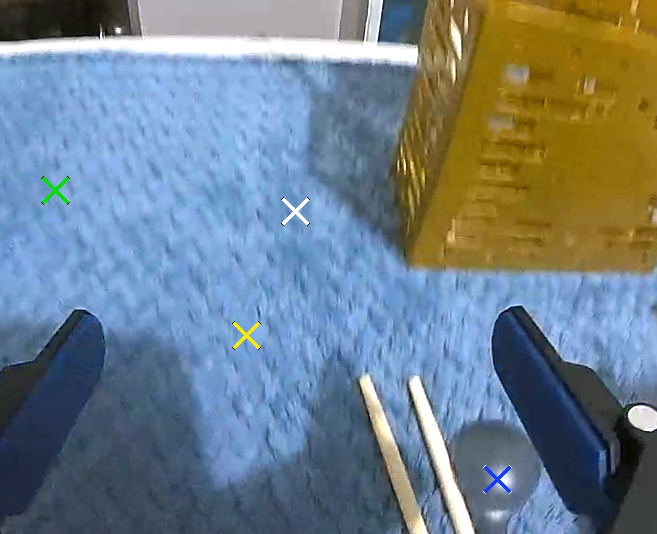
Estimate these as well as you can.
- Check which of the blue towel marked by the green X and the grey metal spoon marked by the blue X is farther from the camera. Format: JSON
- {"result": "blue towel"}
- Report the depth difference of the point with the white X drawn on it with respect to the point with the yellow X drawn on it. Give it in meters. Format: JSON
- {"result_m": 0.043}
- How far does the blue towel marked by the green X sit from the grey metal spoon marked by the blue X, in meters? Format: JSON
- {"result_m": 0.245}
